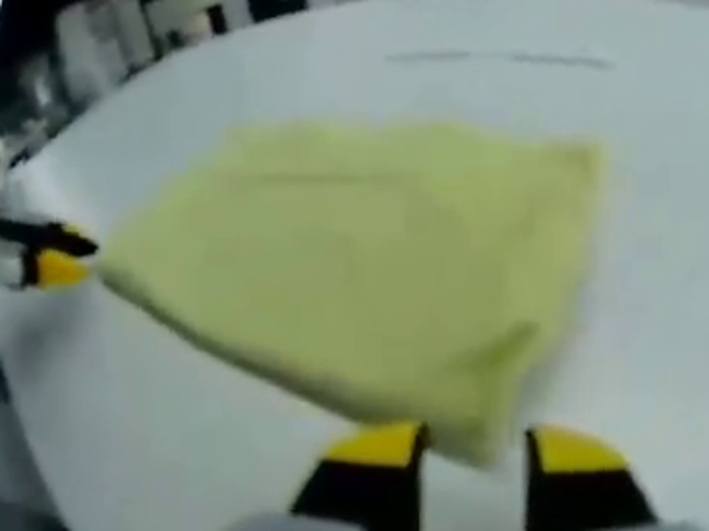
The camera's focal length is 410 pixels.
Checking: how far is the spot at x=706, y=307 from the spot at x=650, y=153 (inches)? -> Best guess: 5.4 inches.
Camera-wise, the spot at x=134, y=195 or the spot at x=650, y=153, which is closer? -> It looks like the spot at x=650, y=153 is nearer.
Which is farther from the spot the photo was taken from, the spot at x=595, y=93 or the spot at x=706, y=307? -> The spot at x=595, y=93 is the more distant one.
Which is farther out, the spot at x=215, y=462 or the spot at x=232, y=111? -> The spot at x=232, y=111 is more distant.
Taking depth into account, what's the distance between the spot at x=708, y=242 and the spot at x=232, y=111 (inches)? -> The distance is about 21.3 inches.
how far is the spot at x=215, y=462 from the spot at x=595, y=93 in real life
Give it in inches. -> 15.3 inches or so.
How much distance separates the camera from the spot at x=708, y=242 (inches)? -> It's about 5.9 inches away.
